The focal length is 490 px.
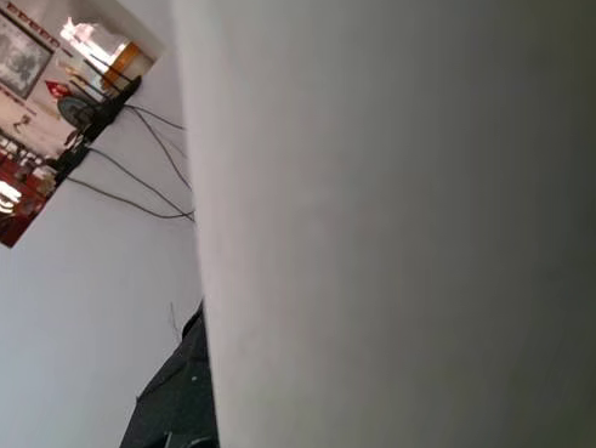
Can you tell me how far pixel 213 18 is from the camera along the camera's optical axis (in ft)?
0.256

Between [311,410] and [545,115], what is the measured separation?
0.043 metres

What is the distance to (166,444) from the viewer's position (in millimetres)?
65

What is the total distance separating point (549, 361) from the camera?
0.055 m

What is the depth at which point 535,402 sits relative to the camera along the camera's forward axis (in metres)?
0.058

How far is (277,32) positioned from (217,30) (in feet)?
0.115

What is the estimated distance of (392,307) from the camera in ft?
0.181

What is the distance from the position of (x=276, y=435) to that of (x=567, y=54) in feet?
0.178

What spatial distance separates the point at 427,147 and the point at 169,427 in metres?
0.050

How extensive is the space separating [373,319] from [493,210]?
0.058 ft

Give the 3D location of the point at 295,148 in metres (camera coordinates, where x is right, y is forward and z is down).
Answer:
(0.000, 0.050, -0.007)

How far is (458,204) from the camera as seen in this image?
0.168 feet

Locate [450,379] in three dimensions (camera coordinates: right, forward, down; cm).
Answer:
(1.8, 5.8, 1.8)

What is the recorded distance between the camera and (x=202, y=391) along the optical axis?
0.071m

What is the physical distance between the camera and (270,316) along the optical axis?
0.058m

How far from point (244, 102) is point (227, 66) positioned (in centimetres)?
1.5

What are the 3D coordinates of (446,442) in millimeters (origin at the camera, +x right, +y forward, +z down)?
(18, 61, 27)

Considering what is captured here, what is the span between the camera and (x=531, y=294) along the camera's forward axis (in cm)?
5.3
